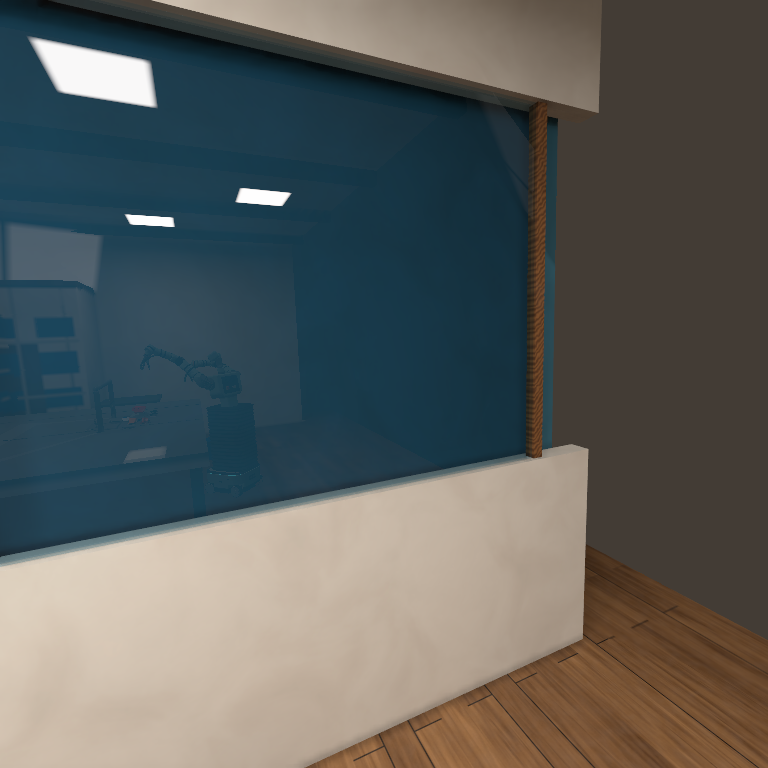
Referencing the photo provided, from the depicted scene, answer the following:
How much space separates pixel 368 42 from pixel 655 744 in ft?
8.955

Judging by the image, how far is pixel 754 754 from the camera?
1557mm

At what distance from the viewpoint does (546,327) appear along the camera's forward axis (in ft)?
6.568

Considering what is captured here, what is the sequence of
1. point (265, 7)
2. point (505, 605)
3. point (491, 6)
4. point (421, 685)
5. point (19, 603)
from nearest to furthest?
point (19, 603) < point (265, 7) < point (491, 6) < point (421, 685) < point (505, 605)

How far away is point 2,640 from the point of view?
44.92 inches

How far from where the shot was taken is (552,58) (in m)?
1.694

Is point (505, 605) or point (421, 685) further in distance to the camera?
point (505, 605)

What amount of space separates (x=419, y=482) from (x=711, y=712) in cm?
154.0

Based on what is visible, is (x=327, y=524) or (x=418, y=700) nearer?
(x=327, y=524)

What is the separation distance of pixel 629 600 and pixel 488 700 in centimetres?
115.4

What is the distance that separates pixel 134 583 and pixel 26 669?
12.91 inches

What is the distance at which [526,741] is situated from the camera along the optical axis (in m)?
1.635

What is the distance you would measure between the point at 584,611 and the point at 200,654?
2021mm

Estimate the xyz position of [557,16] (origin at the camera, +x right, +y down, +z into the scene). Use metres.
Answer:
(0.693, -1.468, 1.682)

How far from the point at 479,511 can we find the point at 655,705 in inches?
43.07

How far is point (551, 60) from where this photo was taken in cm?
169.3

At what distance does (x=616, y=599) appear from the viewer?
2448 millimetres

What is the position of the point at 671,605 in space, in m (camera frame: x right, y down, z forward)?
(1.625, 1.252, 2.381)

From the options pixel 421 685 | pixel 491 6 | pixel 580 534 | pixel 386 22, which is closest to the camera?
pixel 386 22

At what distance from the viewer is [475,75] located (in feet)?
5.110

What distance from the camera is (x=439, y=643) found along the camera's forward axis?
1.768 m

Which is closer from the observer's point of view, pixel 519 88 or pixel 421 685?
pixel 519 88

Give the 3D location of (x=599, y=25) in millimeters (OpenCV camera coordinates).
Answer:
(909, -1512, 1776)
